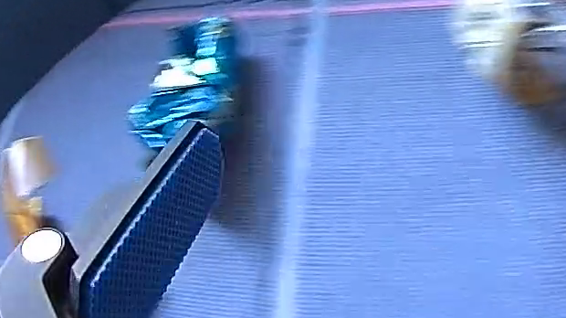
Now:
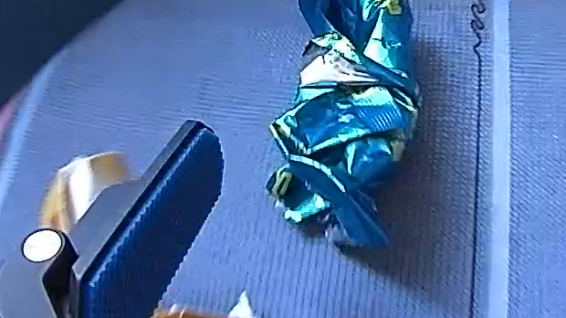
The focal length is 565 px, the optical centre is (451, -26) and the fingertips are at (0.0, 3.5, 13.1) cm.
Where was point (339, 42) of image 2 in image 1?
[180, 61]
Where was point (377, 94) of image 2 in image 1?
[202, 91]
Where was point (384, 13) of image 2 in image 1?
[216, 37]
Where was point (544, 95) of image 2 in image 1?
[345, 88]
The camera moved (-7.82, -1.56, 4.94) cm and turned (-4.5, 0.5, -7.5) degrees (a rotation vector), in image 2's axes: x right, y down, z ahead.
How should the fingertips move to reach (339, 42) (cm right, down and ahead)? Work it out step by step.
Same point in image 1: (180, 61)
Lens distortion: too large to triangulate
Depth by eye ≈ 14.9 cm
Right of the camera = (x - centre x) · depth / focal length = (339 - 451) · 14.9 / 565 = -3.0 cm
Down from the camera = (y - centre y) · depth / focal length = (42 - (-26)) · 14.9 / 565 = 1.8 cm
Offset = (right, down, depth) - fingertips = (-3.0, 1.8, 14.9) - (0.0, 3.5, 13.1) = (-3.0, -1.7, 1.8) cm
Is that point where the fingertips would close? no
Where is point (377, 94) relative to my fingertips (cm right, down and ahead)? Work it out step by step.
Same point in image 1: (202, 91)
Lens distortion: too large to triangulate
Depth by eye ≈ 13.7 cm
Right of the camera = (x - centre x) · depth / focal length = (377 - 451) · 13.7 / 565 = -1.8 cm
Down from the camera = (y - centre y) · depth / focal length = (94 - (-26)) · 13.7 / 565 = 2.9 cm
Offset = (right, down, depth) - fingertips = (-1.8, 2.9, 13.7) - (0.0, 3.5, 13.1) = (-1.8, -0.6, 0.6) cm
Is that point where the fingertips would close? maybe
